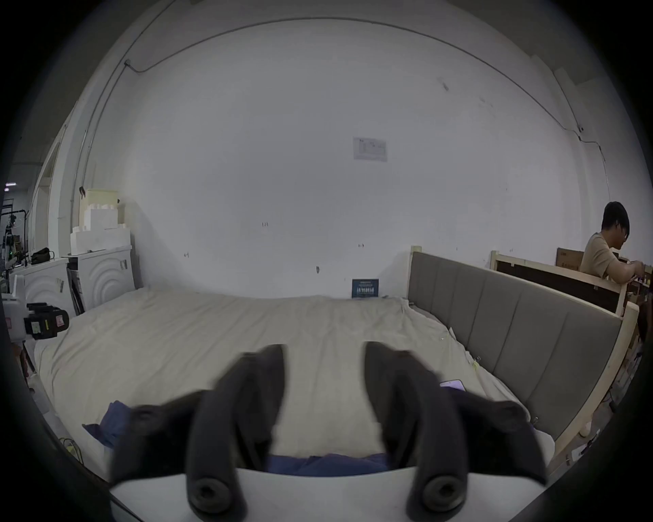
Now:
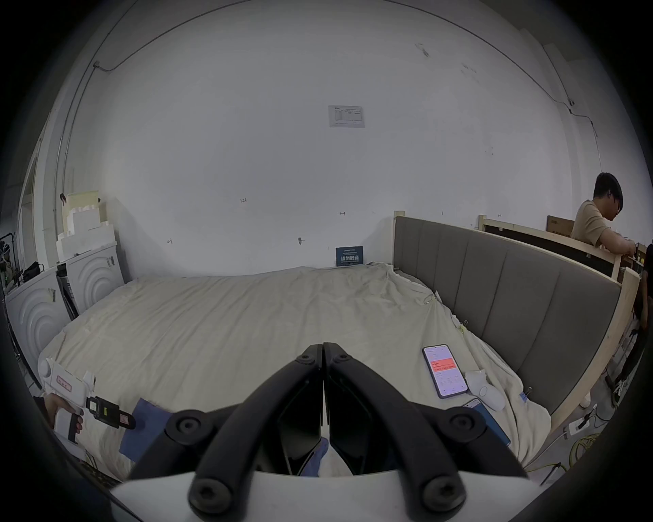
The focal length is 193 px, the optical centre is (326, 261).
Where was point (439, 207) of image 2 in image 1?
[454, 243]
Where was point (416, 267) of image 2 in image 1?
[431, 303]
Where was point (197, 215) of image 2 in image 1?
[217, 233]
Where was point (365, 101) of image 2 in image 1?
[389, 135]
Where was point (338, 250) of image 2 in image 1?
[354, 281]
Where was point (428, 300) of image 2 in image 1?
[443, 336]
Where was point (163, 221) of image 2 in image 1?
[181, 234]
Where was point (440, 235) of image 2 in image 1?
[457, 274]
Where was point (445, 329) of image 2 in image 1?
[459, 364]
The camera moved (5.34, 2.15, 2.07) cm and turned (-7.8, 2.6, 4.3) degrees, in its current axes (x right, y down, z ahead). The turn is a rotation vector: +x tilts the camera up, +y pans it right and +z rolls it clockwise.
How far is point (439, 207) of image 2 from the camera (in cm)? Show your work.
In image 1: (454, 243)
Lens distortion: too large to triangulate
Estimated depth ≈ 119.6 cm
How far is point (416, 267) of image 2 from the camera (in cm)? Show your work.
In image 1: (431, 303)
Lens distortion: too large to triangulate
Estimated depth ≈ 84.2 cm
